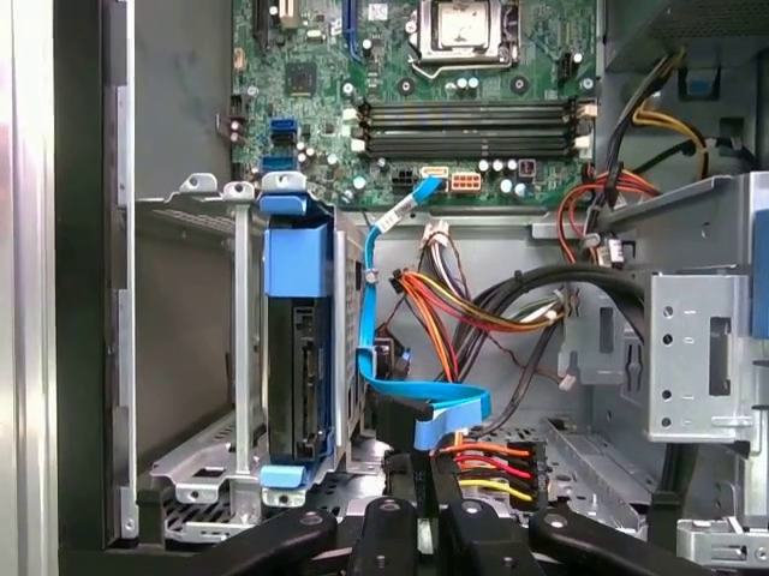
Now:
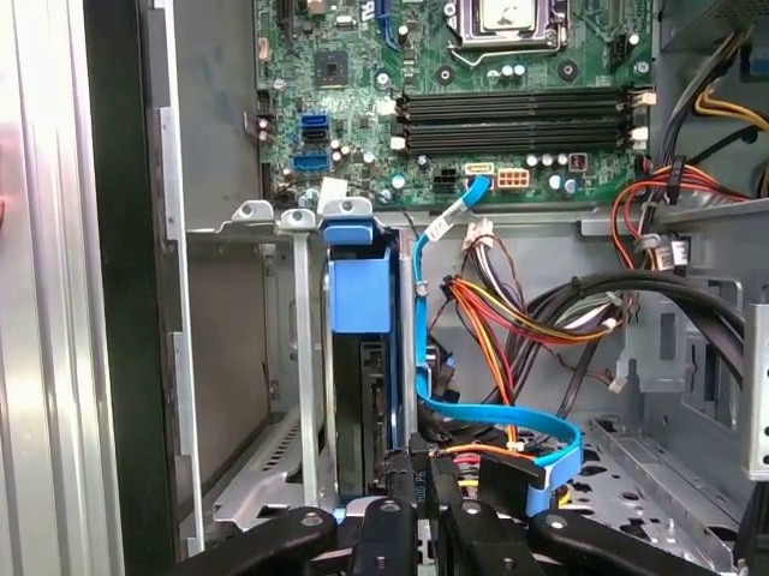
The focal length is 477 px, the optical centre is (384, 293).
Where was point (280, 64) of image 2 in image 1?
[254, 73]
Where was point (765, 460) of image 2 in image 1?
[663, 422]
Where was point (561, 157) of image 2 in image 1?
[511, 163]
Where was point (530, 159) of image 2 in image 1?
[482, 163]
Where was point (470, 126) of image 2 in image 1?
[427, 133]
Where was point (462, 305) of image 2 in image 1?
[411, 295]
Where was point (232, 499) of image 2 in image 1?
[172, 461]
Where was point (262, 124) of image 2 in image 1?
[234, 125]
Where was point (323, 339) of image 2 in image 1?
[262, 308]
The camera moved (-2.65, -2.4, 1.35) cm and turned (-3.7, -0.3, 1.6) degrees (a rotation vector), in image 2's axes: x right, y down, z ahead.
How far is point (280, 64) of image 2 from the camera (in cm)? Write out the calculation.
In image 1: (254, 73)
Lens distortion: small
With the camera's turn undone = (254, 73) rotated by (3.7, 0.3, -1.6) degrees = (246, 39)
Shift in x = 246 - 280 = -34 px
Pixels from centre = 246 - 384 = -138 px
Depth = (focal length * move right - pixels from centre * move ahead) / shift = (477 * (-2.65) - (-138) * 1.35) / (-34) = (-1264.05 - (-186.3)) / (-34) = -1077.75 / (-34) = 31.7 cm
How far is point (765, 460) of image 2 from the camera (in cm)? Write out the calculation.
In image 1: (663, 422)
Lens distortion: small
With the camera's turn undone = (663, 422) rotated by (3.7, 0.3, -1.6) degrees = (665, 382)
Shift in x = 665 - 765 = -100 px
Pixels from centre = 665 - 384 = 281 px
Depth = (focal length * move right - pixels from centre * move ahead) / shift = (477 * (-2.65) - 281 * 1.35) / (-100) = (-1264.05 - 379.35) / (-100) = -1643.4 / (-100) = 16.4 cm
